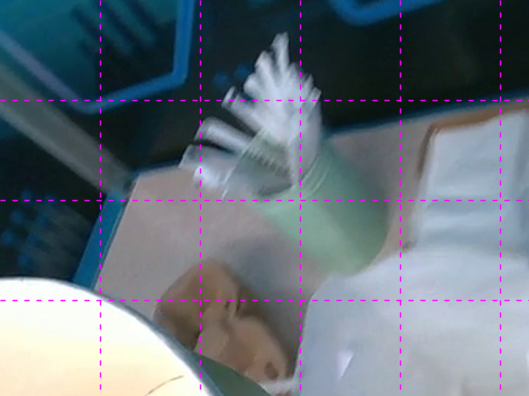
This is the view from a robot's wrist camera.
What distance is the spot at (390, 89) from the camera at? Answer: 30.2 in
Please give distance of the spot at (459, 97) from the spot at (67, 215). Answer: 25.6 in
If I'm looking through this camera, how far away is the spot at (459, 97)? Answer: 29.4 in
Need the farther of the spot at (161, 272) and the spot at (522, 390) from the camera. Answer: the spot at (161, 272)
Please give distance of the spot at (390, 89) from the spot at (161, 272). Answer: 15.9 in
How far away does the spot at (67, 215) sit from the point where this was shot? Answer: 40.7 in
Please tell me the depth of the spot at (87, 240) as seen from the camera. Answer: 41.7 in
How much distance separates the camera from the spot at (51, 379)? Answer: 5.3 in
